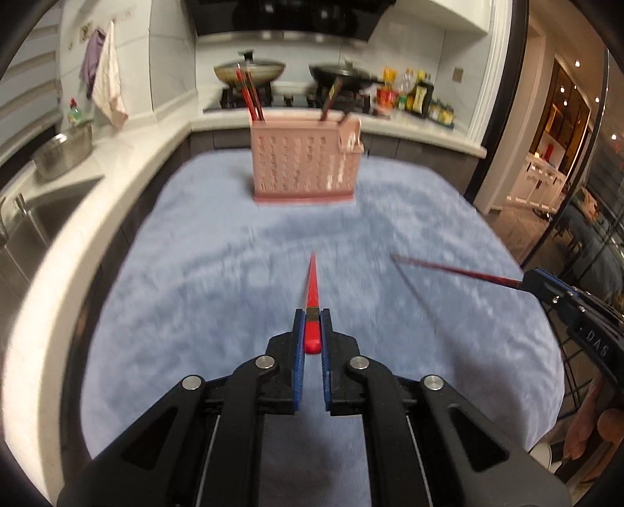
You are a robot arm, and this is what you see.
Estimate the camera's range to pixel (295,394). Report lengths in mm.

65 mm

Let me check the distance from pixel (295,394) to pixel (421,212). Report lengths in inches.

17 in

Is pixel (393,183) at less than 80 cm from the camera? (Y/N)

Y

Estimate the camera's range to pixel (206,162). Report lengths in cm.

52 cm

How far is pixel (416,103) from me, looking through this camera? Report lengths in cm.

100 cm

